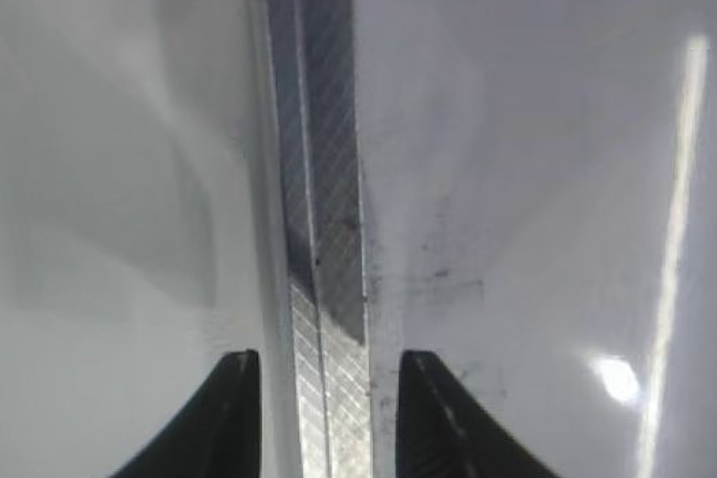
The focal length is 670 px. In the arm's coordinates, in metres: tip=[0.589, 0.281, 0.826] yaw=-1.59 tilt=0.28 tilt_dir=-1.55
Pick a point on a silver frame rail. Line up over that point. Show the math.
Silver frame rail: at (325, 258)
Going straight down, the gripper lands at: (305, 348)
Offset right in the picture ≈ 0.004 m
Offset up in the picture ≈ 0.019 m
Picture right, in the arm's axes = (cos(yaw), sin(yaw)) = (cos(-1.59), sin(-1.59)) = (-0.019, -1.000)
Picture up, in the arm's axes = (-sin(yaw), cos(yaw)) = (1.000, -0.019)
Move = offset right * picture right + offset up * picture up = 0.004 * (-0.019, -1.000) + 0.019 * (1.000, -0.019) = (0.019, -0.004) m
Goal = tip + move = (0.589, 0.281) + (0.019, -0.004) = (0.608, 0.277) m
Distance to move = sqrt(0.019^2 + (-0.004)^2) = 0.019 m
Lined up to begin with (within 0.02 m)? 0.019 < 0.02, so yes
